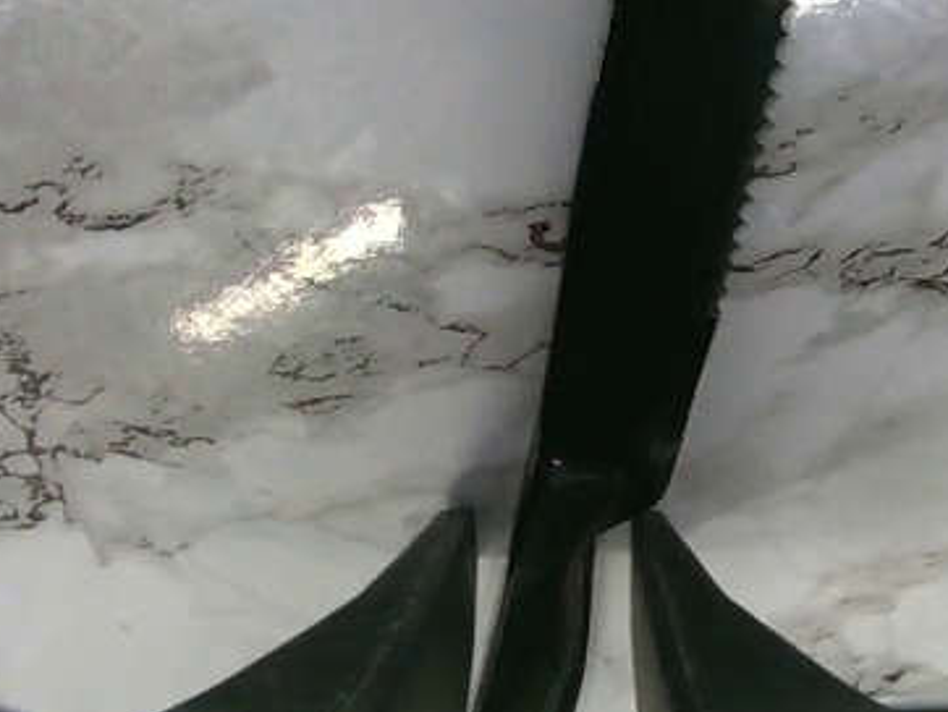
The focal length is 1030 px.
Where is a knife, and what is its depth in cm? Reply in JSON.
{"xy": [695, 40], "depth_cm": 10.4}
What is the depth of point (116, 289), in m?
0.125
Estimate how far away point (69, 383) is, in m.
0.134
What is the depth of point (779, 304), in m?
0.124
